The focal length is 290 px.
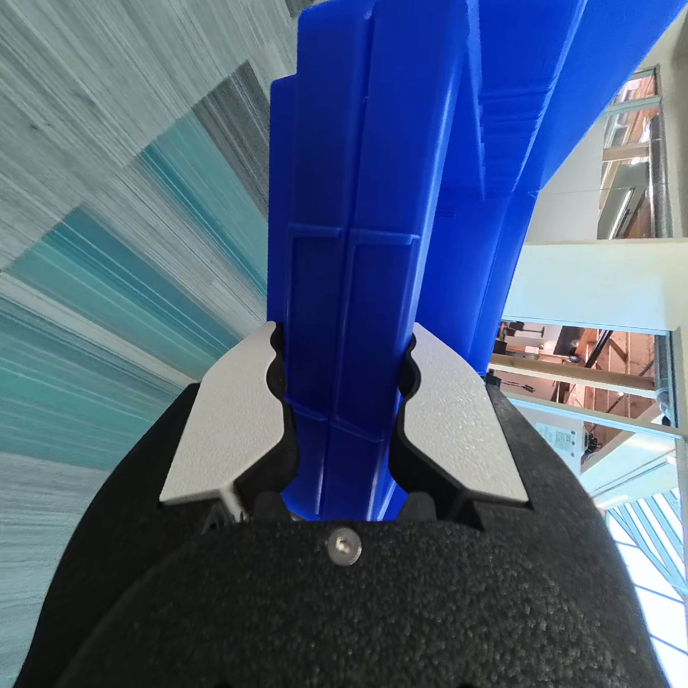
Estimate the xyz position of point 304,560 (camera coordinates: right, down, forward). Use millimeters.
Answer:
(-6, 36, 48)

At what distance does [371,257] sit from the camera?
10.0 centimetres

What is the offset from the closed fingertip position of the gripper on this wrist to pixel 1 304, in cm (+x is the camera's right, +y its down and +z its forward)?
(-100.8, -10.9, 70.6)

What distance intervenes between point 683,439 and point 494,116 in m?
3.140

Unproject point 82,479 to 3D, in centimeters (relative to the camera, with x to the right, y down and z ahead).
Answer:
(-98.1, 51.1, 108.5)

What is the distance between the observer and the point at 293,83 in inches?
3.91

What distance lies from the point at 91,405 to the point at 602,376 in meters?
4.798

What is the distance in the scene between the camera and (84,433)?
1.066 meters

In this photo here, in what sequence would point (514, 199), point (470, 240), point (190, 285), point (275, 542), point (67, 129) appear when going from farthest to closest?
point (190, 285) → point (67, 129) → point (470, 240) → point (514, 199) → point (275, 542)

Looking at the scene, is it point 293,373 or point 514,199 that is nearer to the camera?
point 293,373

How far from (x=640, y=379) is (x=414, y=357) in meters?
4.800

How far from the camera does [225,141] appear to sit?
53.09 inches

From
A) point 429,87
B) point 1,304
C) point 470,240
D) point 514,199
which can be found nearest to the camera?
point 429,87

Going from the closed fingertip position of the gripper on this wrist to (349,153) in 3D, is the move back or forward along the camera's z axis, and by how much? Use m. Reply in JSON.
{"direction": "back", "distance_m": 0.050}

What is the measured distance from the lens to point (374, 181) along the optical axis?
0.093 m

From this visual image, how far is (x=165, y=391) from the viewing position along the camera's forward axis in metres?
1.292

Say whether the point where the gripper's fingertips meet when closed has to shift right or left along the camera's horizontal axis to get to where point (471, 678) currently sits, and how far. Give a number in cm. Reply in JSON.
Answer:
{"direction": "right", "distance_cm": 1.6}

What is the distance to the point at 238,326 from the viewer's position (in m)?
1.574

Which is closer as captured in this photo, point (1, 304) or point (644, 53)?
point (644, 53)

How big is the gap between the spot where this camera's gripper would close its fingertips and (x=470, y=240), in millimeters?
248

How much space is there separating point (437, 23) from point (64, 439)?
144.9 cm

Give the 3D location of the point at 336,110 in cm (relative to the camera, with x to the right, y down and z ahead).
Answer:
(-0.2, -7.4, 9.1)

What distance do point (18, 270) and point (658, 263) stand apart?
134.14 inches

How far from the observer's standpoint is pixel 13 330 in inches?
34.52

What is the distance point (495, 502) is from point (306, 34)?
13.8 cm

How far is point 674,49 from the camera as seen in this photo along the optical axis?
13.668 ft

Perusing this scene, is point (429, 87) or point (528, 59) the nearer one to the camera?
point (429, 87)
